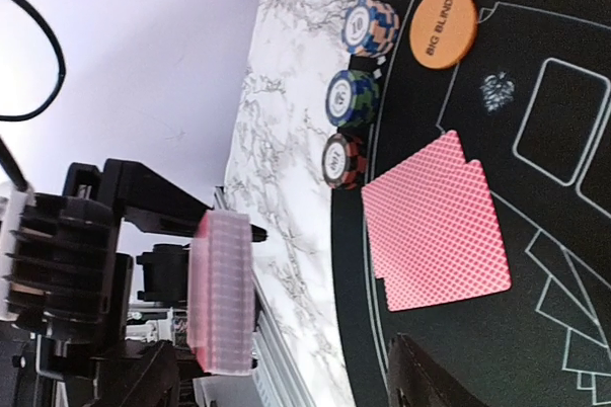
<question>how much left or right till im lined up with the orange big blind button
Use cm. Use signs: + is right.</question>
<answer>8.9</answer>
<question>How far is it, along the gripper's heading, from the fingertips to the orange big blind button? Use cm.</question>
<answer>12.2</answer>
